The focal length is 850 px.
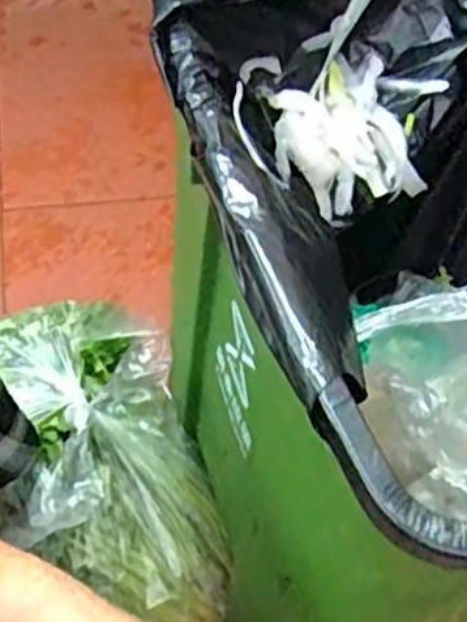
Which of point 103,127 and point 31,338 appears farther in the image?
point 103,127

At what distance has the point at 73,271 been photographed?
1031 millimetres

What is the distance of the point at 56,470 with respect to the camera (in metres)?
0.678

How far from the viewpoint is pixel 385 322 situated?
567mm

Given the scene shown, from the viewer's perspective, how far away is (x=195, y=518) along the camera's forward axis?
73.6 cm

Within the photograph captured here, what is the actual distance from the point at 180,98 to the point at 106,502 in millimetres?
416

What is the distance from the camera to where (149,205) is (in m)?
1.100

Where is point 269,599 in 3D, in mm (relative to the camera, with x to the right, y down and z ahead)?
(26, 214, 662)

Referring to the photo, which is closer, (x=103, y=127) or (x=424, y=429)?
(x=424, y=429)

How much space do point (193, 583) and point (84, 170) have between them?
61.3 cm

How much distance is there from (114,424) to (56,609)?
40.4cm

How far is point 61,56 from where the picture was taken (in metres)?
1.302

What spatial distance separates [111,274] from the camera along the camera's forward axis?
103.5 centimetres

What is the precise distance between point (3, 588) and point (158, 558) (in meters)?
0.409

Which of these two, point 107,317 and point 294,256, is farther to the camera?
point 107,317

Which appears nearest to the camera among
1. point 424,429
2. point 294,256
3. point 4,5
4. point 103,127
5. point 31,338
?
point 294,256

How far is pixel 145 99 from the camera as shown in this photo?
1.241 m

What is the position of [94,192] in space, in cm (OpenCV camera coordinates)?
(-18.6, -15.9, 111.7)

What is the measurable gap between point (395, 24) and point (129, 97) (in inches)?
29.44

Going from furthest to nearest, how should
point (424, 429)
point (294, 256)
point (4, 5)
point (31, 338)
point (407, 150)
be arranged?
point (4, 5)
point (31, 338)
point (407, 150)
point (424, 429)
point (294, 256)

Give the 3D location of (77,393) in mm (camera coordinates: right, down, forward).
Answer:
(-134, 70, 729)

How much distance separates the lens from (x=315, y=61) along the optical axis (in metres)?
0.539

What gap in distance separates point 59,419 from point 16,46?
0.809 metres
